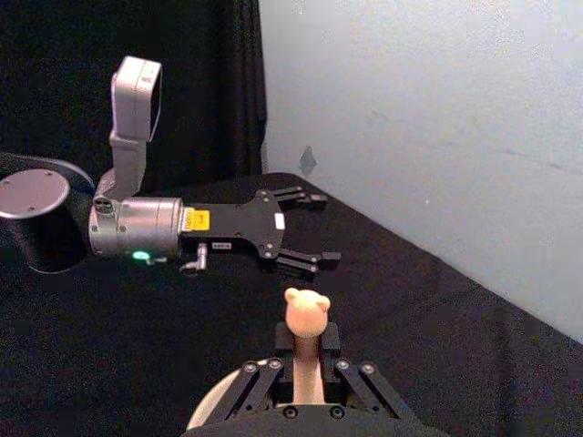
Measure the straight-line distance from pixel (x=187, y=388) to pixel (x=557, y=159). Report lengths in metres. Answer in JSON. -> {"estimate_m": 0.439}
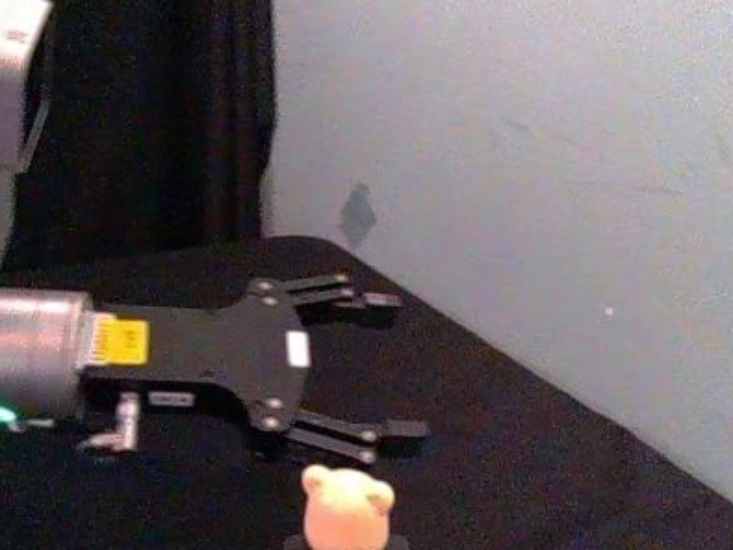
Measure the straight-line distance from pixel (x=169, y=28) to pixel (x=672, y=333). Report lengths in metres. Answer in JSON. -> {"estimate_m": 0.666}
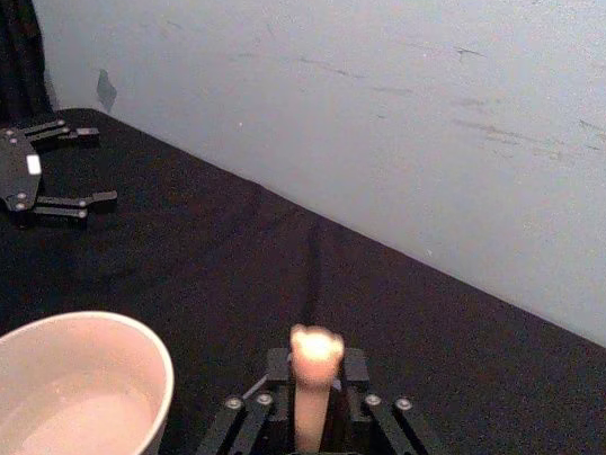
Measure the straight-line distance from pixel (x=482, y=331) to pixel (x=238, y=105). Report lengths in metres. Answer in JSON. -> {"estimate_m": 0.393}
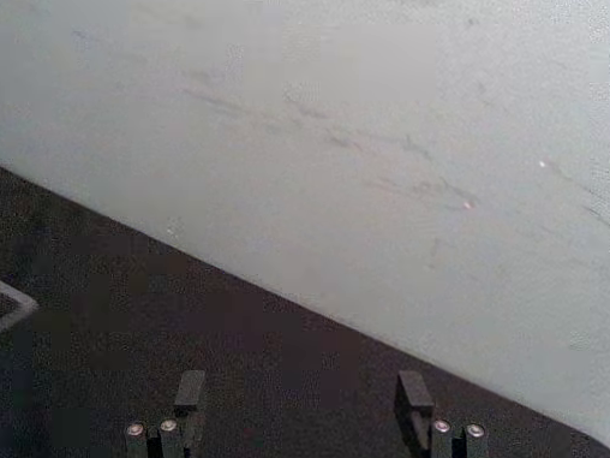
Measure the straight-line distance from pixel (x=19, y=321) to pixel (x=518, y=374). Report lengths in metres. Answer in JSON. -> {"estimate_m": 0.412}
